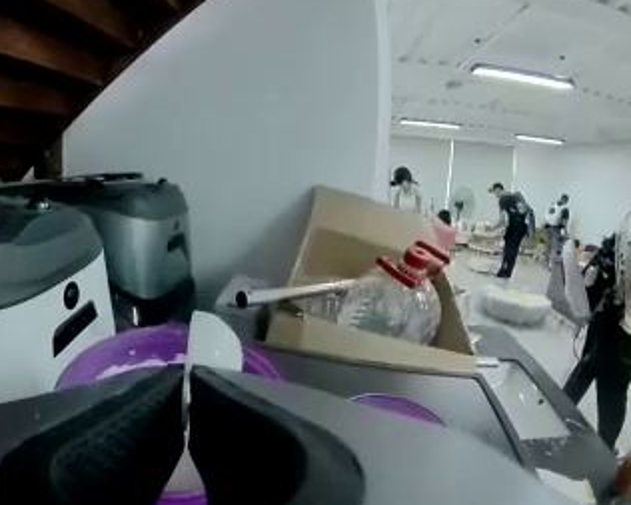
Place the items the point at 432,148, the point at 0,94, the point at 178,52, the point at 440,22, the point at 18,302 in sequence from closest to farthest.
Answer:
the point at 18,302
the point at 0,94
the point at 178,52
the point at 440,22
the point at 432,148

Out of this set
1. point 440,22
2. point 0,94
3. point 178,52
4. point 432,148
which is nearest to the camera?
point 0,94

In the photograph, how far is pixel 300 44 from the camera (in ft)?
3.886

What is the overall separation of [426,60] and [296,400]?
3922 millimetres

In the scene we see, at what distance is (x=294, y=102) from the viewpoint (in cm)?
125.9

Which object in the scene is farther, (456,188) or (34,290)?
(456,188)

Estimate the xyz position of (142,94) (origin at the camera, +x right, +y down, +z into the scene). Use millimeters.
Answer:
(-793, -786, 1177)

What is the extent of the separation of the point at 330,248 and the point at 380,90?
734mm

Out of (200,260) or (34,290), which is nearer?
(34,290)

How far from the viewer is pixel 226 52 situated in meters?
1.157

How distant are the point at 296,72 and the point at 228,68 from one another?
0.308 m

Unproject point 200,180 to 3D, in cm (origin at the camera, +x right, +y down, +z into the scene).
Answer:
(-52.7, -34.2, 132.9)

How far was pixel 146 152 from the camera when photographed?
1.268 meters

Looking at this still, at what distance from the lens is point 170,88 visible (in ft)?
3.880

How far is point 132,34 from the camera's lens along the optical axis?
1009mm

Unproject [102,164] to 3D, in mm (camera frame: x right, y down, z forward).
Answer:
(-1096, -469, 1271)

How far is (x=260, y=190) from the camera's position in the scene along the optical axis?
53.55 inches

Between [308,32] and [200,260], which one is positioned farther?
[200,260]

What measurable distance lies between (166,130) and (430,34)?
266.4cm

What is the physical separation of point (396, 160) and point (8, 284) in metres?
5.718

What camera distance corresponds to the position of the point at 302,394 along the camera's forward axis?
8.9 cm

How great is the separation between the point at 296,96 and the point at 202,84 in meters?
0.439

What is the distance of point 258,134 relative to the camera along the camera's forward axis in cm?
128.6
